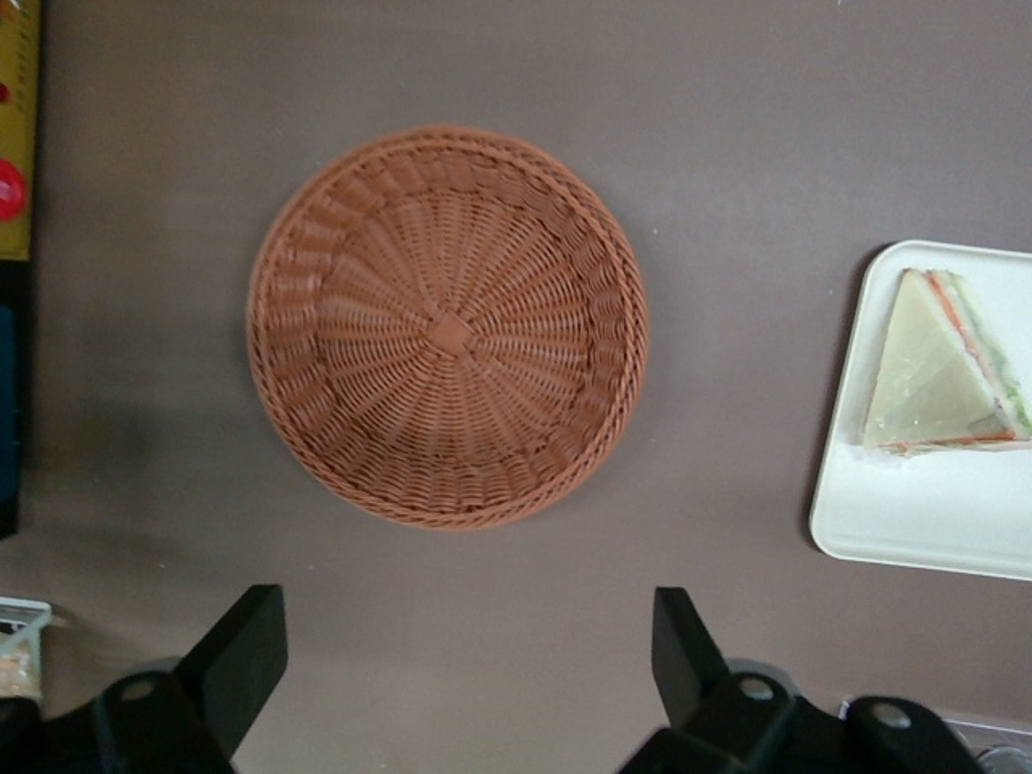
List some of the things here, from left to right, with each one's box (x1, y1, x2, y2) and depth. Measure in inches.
- brown wicker basket: [248, 127, 647, 531], 19.4 in
- white rectangular plate: [809, 240, 1032, 580], 20.8 in
- wrapped sandwich: [861, 269, 1032, 453], 17.7 in

